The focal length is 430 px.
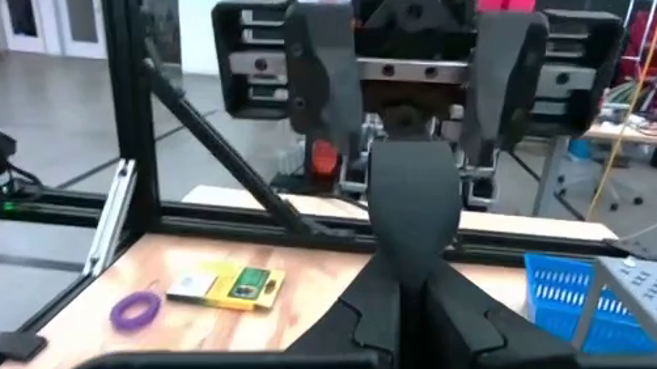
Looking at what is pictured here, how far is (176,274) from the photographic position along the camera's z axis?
52.7cm

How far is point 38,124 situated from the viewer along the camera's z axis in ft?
11.913

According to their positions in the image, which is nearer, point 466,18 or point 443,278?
point 443,278

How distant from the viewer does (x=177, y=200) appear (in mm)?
679

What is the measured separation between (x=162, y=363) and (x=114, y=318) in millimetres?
468

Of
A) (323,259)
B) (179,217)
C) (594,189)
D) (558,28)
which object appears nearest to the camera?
(558,28)

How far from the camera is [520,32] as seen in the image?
166 mm

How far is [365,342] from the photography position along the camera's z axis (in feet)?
0.195

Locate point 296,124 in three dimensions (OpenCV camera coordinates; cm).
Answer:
(-1.5, -2.8, 20.1)

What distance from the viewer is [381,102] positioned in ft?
0.679

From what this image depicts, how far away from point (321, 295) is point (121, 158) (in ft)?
1.056

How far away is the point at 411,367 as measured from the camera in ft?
0.277

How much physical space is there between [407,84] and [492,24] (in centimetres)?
4.6

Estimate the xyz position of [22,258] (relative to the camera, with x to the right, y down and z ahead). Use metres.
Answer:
(-1.396, 0.340, 2.024)

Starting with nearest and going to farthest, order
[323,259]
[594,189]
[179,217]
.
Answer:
[323,259]
[179,217]
[594,189]

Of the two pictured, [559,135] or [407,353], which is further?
[559,135]

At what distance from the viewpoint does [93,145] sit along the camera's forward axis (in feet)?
10.764

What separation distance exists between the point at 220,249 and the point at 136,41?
0.917 feet

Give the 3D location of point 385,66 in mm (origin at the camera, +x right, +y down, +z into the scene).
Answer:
(26, -54, 192)

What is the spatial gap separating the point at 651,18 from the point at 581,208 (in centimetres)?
206.7

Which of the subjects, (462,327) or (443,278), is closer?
(462,327)

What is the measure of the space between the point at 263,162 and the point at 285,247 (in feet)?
8.879

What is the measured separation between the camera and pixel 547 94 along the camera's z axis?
193 millimetres
